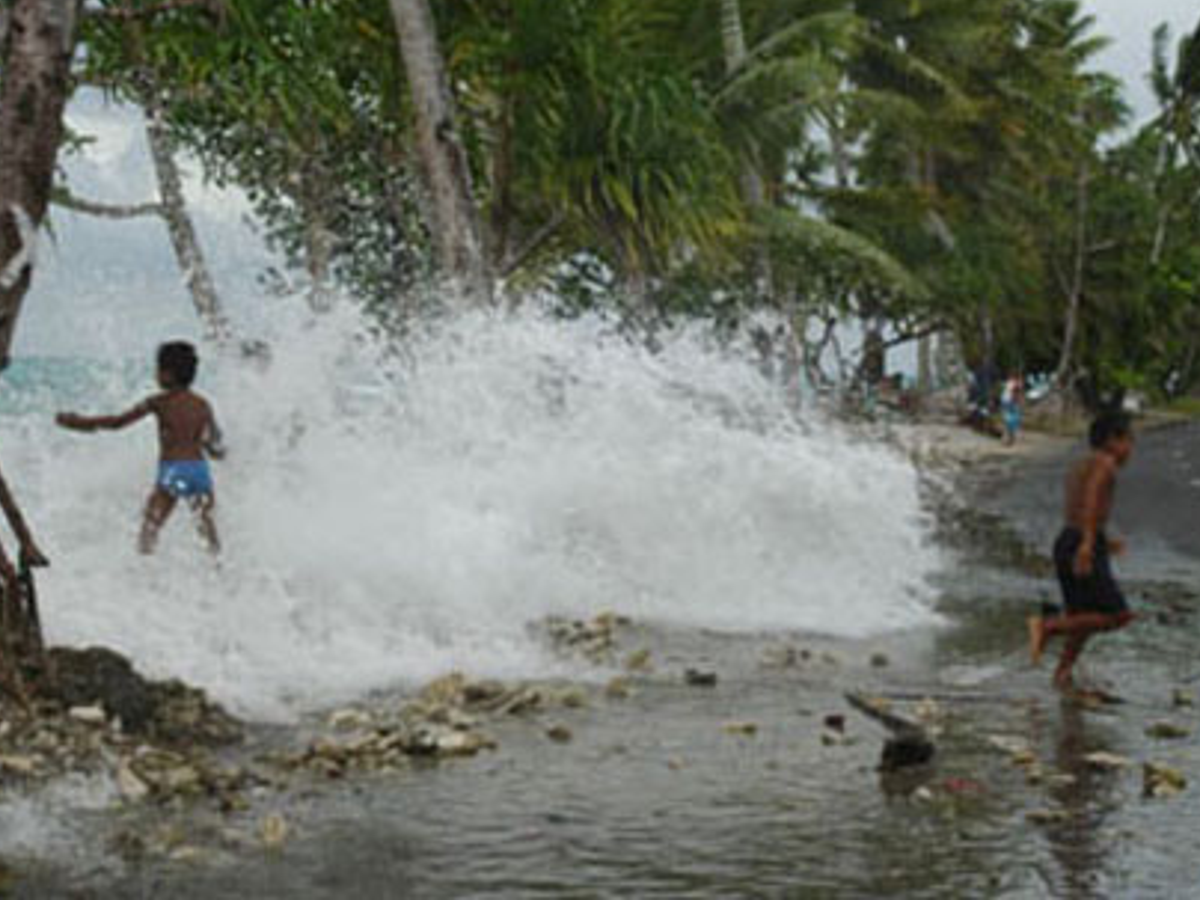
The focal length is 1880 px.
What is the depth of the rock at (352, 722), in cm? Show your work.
Opposite edges: (327, 724), (372, 716)
True span: about 22.7 cm
Span in pixels = sqrt((372 - 327)^2 + (724 - 716)^2) = 46 px
Depth = focal length * true span / span in pixels = 1880 * 22.7 / 46 = 927.7 cm
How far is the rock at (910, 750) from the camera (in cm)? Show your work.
Opposite edges: (879, 758), (935, 747)
True span: about 24.7 cm
Span in pixels = sqrt((935 - 879)^2 + (758 - 747)^2) = 57 px
Depth = focal length * true span / span in pixels = 1880 * 24.7 / 57 = 814.7 cm
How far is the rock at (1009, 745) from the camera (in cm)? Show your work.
Opposite edges: (987, 738), (1032, 751)
True span: about 21.7 cm
Span in pixels = sqrt((1032 - 987)^2 + (751 - 738)^2) = 47 px
Depth = focal length * true span / span in pixels = 1880 * 21.7 / 47 = 868.0 cm
